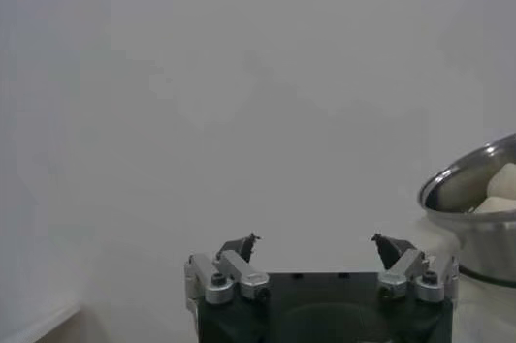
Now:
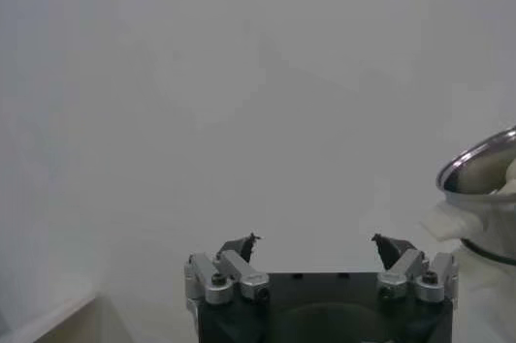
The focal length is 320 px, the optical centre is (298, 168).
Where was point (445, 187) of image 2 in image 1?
[426, 204]
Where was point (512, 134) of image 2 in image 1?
[491, 150]
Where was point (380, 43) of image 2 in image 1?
[366, 57]
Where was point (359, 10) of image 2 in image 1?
[345, 24]
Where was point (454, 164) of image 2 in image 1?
[435, 179]
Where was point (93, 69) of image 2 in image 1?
[79, 79]
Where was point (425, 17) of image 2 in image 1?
[410, 33]
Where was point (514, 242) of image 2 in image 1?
[490, 261]
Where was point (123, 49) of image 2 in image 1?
[110, 60]
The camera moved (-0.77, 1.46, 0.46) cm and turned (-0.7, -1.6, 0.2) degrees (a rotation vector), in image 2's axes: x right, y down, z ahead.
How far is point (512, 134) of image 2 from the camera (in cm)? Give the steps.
Match in image 1: (491, 150)
Lens distortion: small
With the camera's turn undone = (491, 150) rotated by (0.7, 1.6, -0.2) degrees = (503, 145)
Disparity in y = 145 - 134 = 11 px
Pixels from centre = 145 - 168 = -23 px
Depth = (focal length × move down - pixels from centre × move ahead) / disparity = (320 × 1.46 - (-23) × 0.46) / 11 = (467.2 - (-10.58)) / 11 = 477.78 / 11 = 43.4 cm
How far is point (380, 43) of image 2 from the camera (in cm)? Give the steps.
Match in image 1: (366, 57)
Lens distortion: small
With the camera's turn undone = (366, 57) rotated by (0.7, 1.6, -0.2) degrees = (375, 52)
Disparity in y = 52 - 43 = 9 px, too small to triangulate
Depth by eye ≈ 55.9 cm
